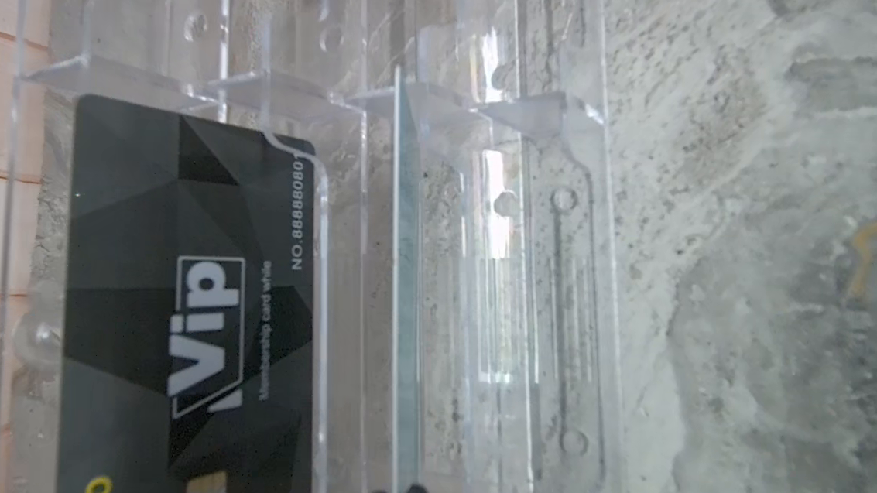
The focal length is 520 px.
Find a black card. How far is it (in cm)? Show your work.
Pixel: (188, 341)
Endpoints: (64, 355), (312, 366)
Apparent size = sqrt((312 - 64)**2 + (366 - 355)**2) = 248 px
Physical size ~ 5.6 cm
Distance from the camera = focal length * physical size / apparent size = 520 * 5.6 / 248 = 11.7 cm
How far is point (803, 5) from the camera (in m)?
0.124
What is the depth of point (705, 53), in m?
0.133
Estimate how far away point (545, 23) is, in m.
0.154
